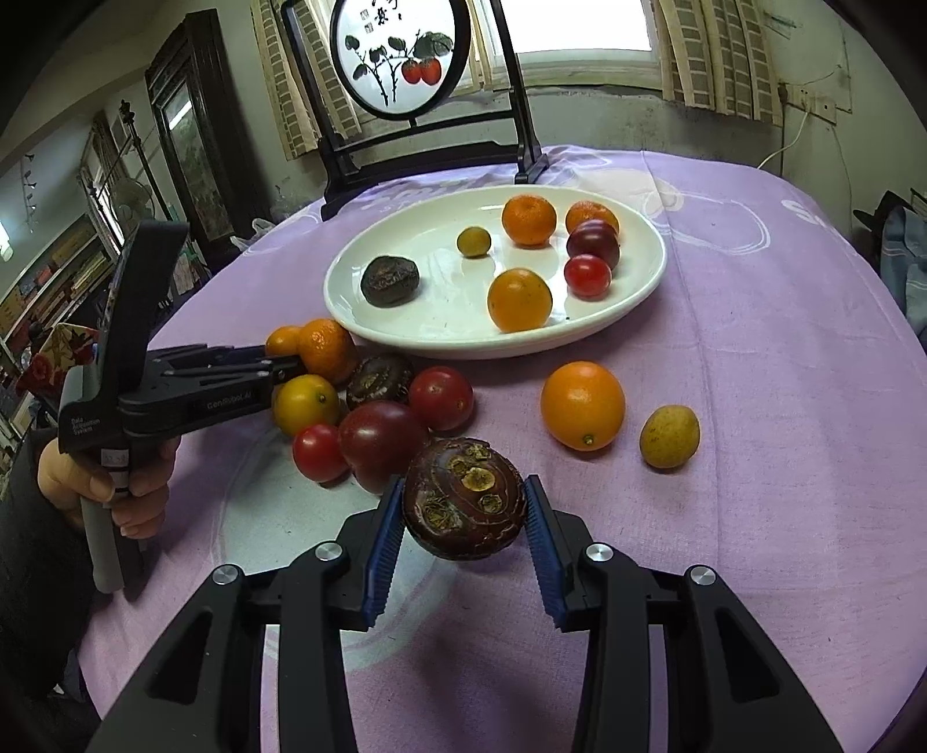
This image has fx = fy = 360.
1. I need to know which of the white oval plate near column 445, row 322 and the orange near column 580, row 398 is farther from the camera.
white oval plate
2. Give me the width of the dark wrinkled fruit near column 464, row 508, please. In cm, please. No need to be exact. Digits only.
4
3. From the camera's point of view, is the dark wrinkled fruit near column 464, row 508 or the small yellow fruit near column 671, row 435 farther away?
small yellow fruit
